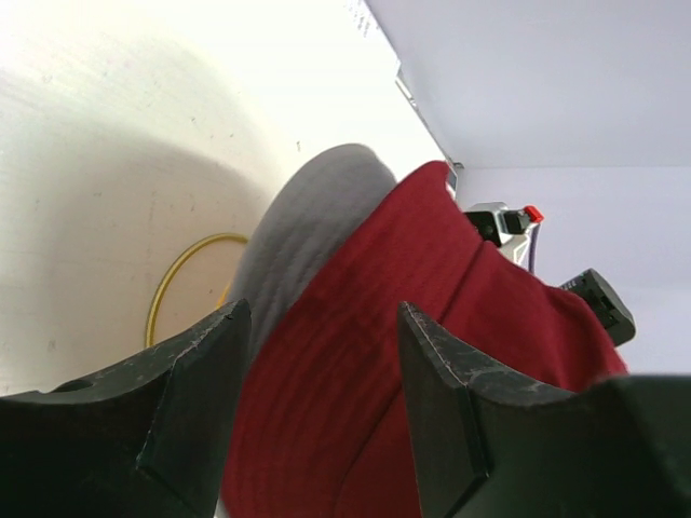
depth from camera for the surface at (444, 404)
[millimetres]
80 millimetres.
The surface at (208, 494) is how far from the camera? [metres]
0.105 metres.
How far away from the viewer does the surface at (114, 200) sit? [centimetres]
24.5 centimetres.
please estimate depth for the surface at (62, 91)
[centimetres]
21.5 centimetres.
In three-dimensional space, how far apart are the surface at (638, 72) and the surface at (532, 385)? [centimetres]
66.7 centimetres.
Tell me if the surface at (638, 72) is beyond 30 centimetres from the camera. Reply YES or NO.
YES.
